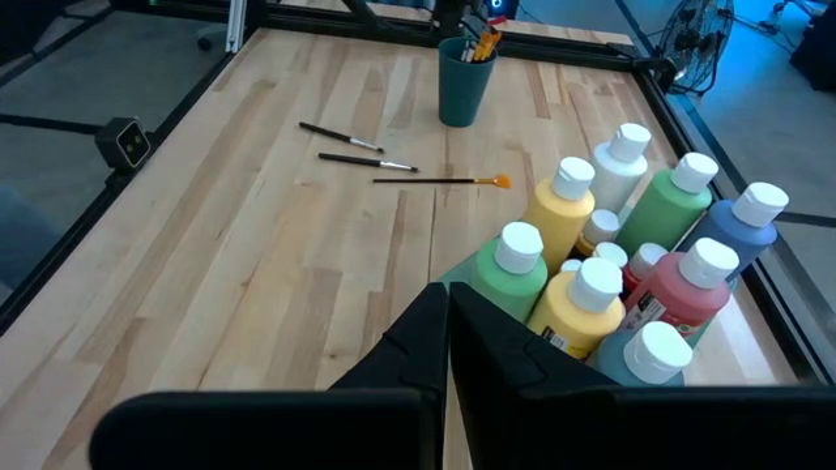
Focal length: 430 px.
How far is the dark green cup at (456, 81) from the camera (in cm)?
59.1
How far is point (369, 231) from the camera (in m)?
0.479
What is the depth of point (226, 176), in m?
0.517
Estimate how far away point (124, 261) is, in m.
0.422
